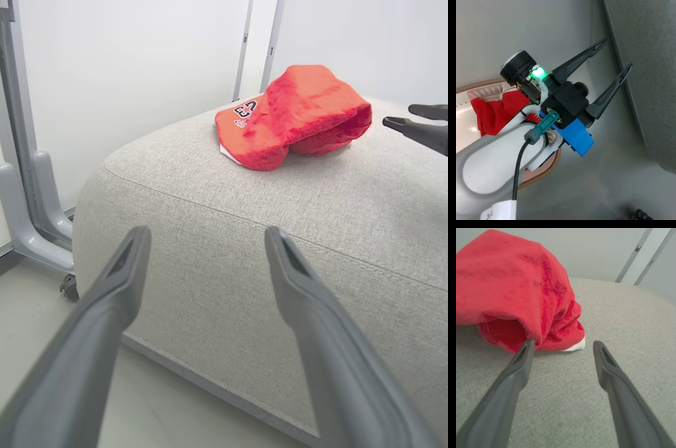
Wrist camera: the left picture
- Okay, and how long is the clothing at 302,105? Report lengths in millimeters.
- 166 mm
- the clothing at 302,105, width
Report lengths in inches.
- 3.6 in
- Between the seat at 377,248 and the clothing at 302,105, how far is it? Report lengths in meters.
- 0.161 m
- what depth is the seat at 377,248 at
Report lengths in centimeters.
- 26.4 cm
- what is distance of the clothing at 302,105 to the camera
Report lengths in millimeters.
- 315 mm
